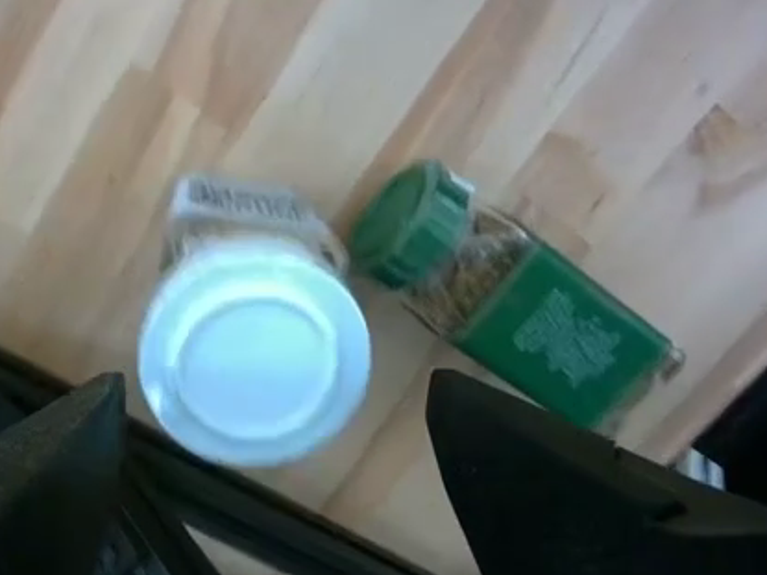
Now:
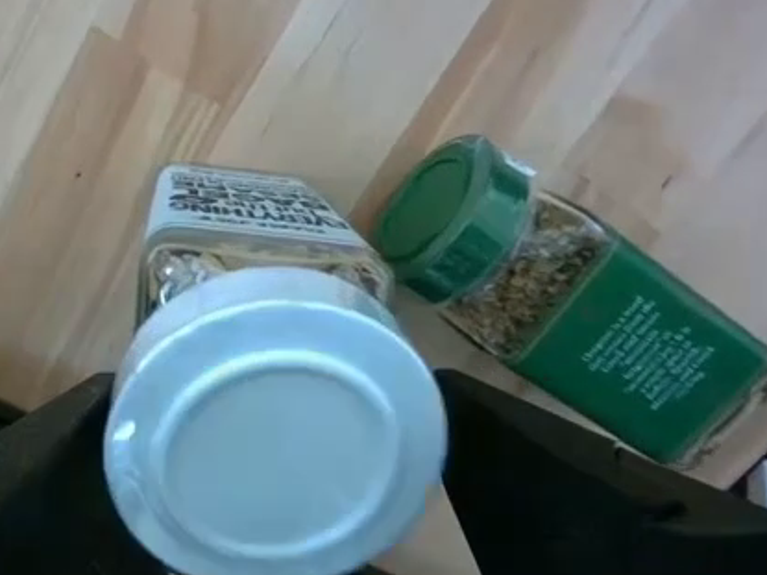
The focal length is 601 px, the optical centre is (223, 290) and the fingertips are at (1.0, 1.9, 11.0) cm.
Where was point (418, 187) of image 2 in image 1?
[387, 198]
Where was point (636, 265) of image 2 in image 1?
[554, 264]
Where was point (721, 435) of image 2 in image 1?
[632, 411]
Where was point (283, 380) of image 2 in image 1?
[261, 309]
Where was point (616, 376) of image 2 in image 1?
[542, 356]
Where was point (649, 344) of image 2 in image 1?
[567, 331]
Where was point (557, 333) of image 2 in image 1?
[491, 318]
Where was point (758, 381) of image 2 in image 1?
[658, 367]
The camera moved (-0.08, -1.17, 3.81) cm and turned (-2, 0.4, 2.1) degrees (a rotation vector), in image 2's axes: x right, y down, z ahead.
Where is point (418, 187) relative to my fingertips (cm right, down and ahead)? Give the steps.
Same point in image 1: (387, 198)
Lens distortion: small
Without the rotation = (387, 198) rotated by (2, -0.4, -2.1) degrees = (380, 171)
Parallax in x = 380 - 418 = -38 px
Pixels from centre = 380 - 223 = 157 px
Depth = (focal length * move right - pixels from centre * move ahead) / parallax = (601 * (-0.08) - 157 * 3.81) / (-38) = (-48.08 - 598.17) / (-38) = -646.25 / (-38) = 17.0 cm
Right of the camera = (x - centre x) * depth / focal length = (418 - 223) * 17.0 / 601 = 5.5 cm
Down from the camera = (y - centre y) * depth / focal length = (187 - 290) * 17.0 / 601 = -2.9 cm
Offset = (right, down, depth) - fingertips = (5.5, -2.9, 17.0) - (1.0, 1.9, 11.0) = (4.5, -4.8, 6.0) cm
Is that point where the fingertips would close? no
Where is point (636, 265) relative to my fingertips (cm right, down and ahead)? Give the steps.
Same point in image 1: (554, 264)
Lens distortion: small
Without the rotation = (554, 264) rotated by (2, -0.4, -2.1) degrees = (548, 231)
Parallax in x = 548 - 636 = -88 px
Pixels from centre = 548 - 223 = 325 px
Depth = (focal length * move right - pixels from centre * move ahead) / parallax = (601 * (-0.08) - 325 * 3.81) / (-88) = (-48.08 - 1238.25) / (-88) = -1286.33 / (-88) = 14.6 cm
Right of the camera: about 10.2 cm
Down from the camera: about -0.6 cm
Offset = (right, down, depth) - fingertips = (10.2, -0.6, 14.6) - (1.0, 1.9, 11.0) = (9.2, -2.5, 3.6) cm
Is that point where the fingertips would close? no
